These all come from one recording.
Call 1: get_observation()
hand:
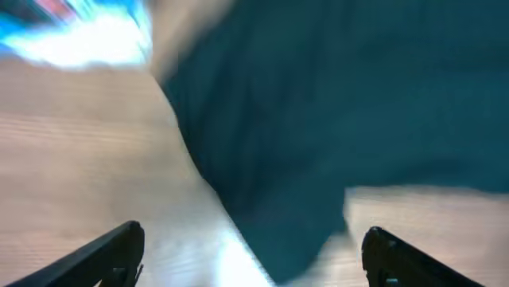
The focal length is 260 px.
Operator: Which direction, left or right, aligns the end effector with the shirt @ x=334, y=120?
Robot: right
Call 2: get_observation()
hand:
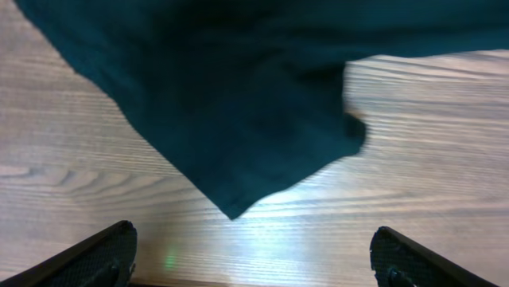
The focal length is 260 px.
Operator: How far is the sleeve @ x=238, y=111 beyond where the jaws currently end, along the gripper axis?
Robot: 120 mm
